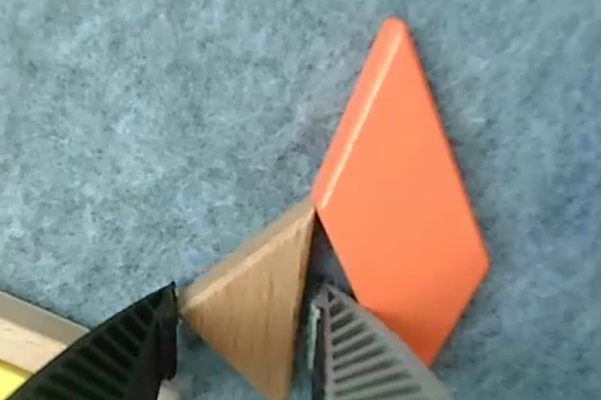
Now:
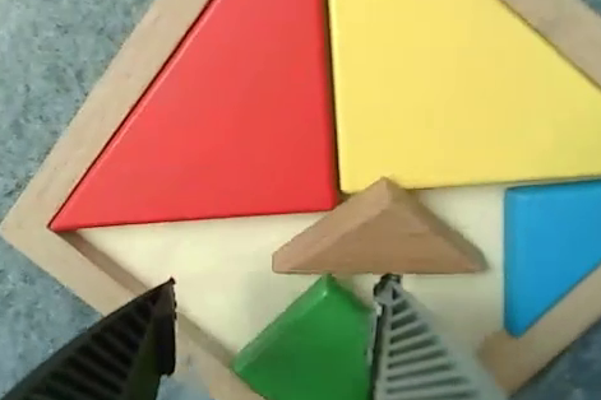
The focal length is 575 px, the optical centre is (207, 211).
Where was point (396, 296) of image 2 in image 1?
on the gripper
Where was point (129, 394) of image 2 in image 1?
on the gripper
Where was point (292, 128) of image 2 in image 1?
out of view
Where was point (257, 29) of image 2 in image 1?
out of view
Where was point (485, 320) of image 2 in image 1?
out of view
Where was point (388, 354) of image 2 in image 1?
on the gripper
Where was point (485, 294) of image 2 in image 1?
out of view
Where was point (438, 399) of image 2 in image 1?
on the gripper
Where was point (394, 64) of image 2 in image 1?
out of view
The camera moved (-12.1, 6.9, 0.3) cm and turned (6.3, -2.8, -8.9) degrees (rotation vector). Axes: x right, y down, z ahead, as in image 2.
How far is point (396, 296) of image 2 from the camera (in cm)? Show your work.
In image 1: it moves with the camera, so can't triangulate
Depth by eye ~ 11.7 cm
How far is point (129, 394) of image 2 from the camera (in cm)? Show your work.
In image 1: it moves with the camera, so can't triangulate
Depth by eye ~ 9.6 cm
